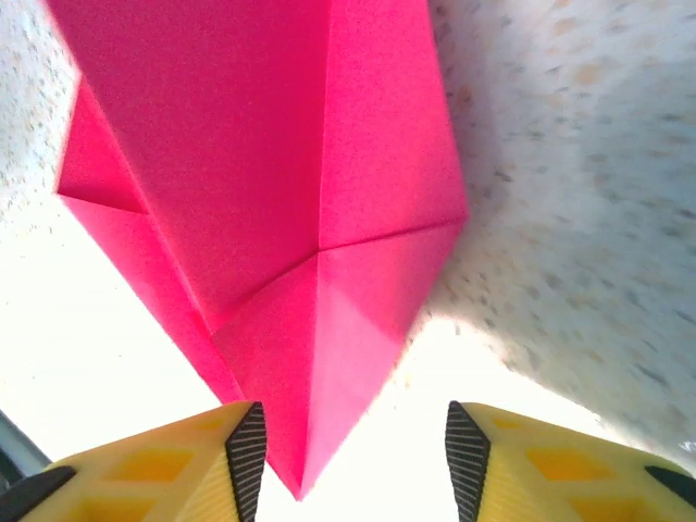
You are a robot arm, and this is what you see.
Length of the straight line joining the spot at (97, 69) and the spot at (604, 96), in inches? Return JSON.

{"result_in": 3.8}

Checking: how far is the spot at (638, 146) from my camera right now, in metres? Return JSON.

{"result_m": 0.080}

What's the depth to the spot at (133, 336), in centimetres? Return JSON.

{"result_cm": 20.2}

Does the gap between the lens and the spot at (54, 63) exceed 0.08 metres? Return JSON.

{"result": true}

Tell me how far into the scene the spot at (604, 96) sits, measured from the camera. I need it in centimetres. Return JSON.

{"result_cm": 8.2}

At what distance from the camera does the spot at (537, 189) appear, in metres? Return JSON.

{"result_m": 0.092}

